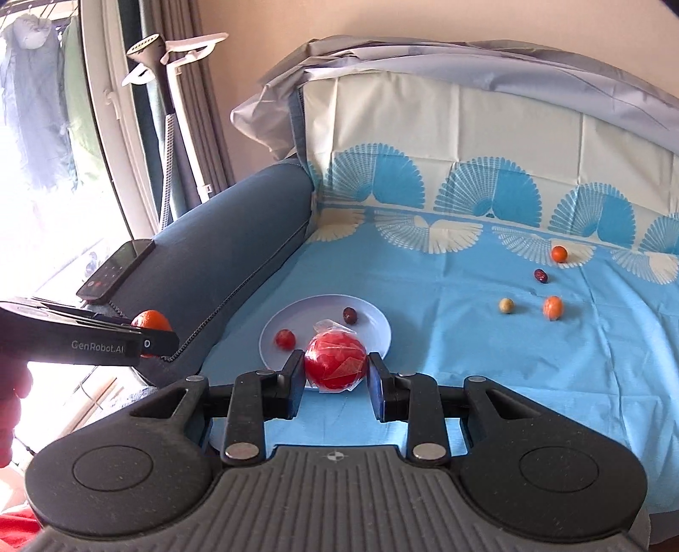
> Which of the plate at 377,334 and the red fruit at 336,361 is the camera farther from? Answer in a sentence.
The plate is more distant.
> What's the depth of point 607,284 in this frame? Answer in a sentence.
The camera is 486 mm from point 607,284.
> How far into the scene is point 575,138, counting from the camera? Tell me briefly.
Roughly 536 mm.
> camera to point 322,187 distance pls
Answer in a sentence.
I'd estimate 809 mm.
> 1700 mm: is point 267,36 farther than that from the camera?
no
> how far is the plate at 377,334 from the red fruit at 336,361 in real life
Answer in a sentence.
They're about 358 mm apart.
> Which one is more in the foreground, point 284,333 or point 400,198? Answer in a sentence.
Point 284,333 is nearer.
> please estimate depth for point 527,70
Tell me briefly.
501 mm or so.
